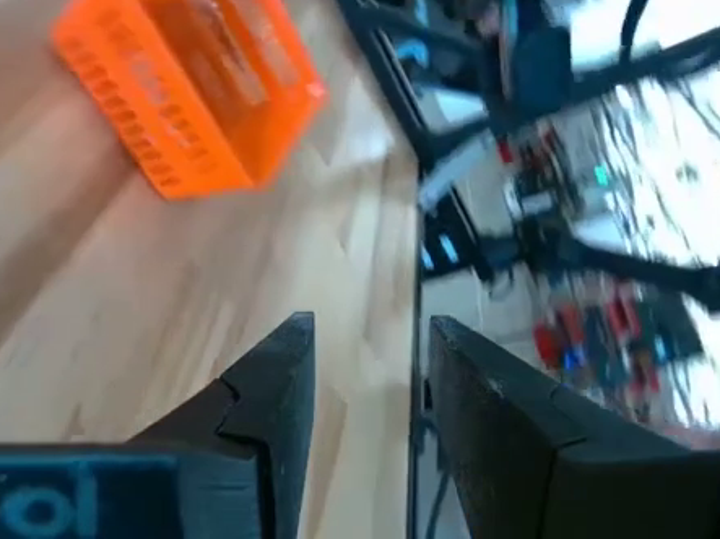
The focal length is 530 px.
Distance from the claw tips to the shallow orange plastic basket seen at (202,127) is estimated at 150 millimeters.
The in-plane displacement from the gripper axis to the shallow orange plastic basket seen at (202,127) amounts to 65 millimeters to the left and 28 millimeters up.
